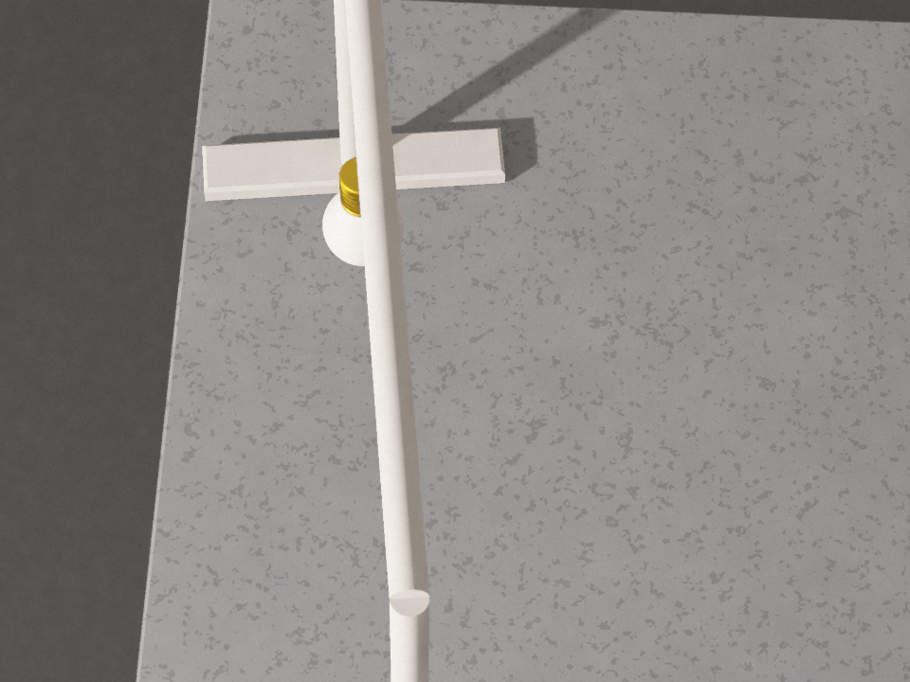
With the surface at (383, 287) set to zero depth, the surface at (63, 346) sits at one hundred fifty-four centimetres.
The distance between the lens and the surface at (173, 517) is one hundred forty-two centimetres.
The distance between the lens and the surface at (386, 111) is one hundred three centimetres.
